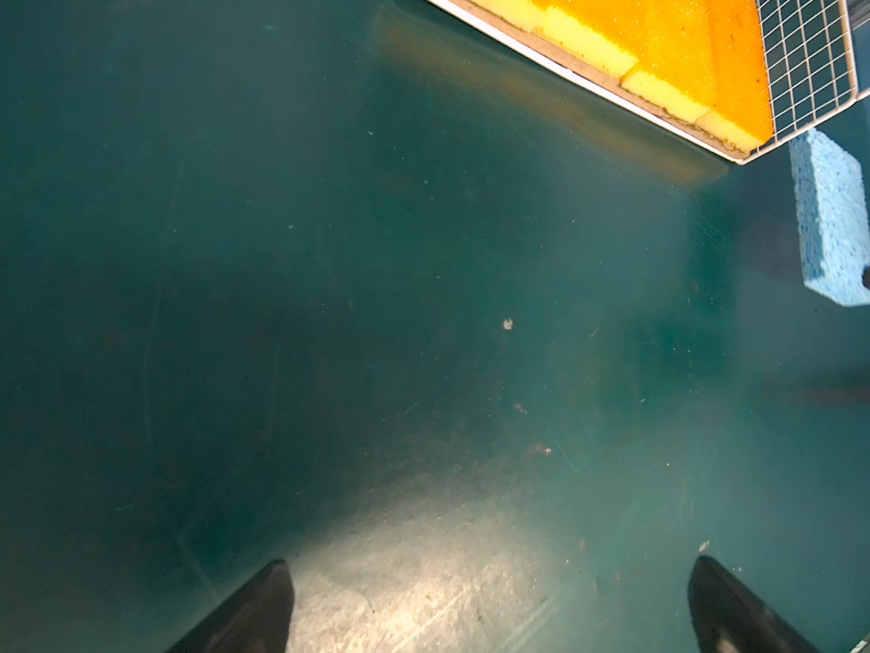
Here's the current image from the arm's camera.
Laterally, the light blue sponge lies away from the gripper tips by 26.1 centimeters to the right.
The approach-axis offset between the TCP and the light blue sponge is 23.7 centimeters.
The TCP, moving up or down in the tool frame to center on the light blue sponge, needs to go 2.8 centimeters up.
